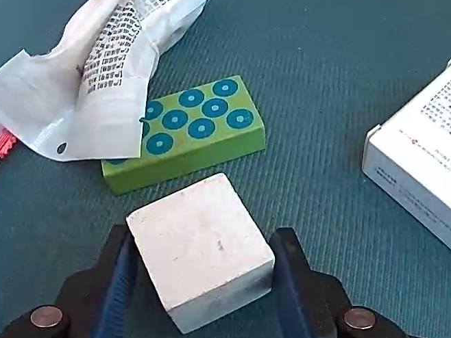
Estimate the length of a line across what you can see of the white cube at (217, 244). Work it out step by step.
Physical span ~ 3.1 cm
Edge pixels: (150, 277), (257, 226)
Span in pixels = sqrt((257 - 150)**2 + (277 - 226)**2) = 119 px
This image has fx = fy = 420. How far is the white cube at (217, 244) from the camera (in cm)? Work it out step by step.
Depth = focal length * physical span / span in pixels = 420 * 3.1 / 119 = 10.9 cm
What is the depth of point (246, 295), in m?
0.112
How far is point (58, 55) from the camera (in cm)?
15.5
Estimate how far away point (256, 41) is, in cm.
20.0
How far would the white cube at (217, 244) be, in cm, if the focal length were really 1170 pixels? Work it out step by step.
Depth = focal length * physical span / span in pixels = 1170 * 3.1 / 119 = 30.5 cm
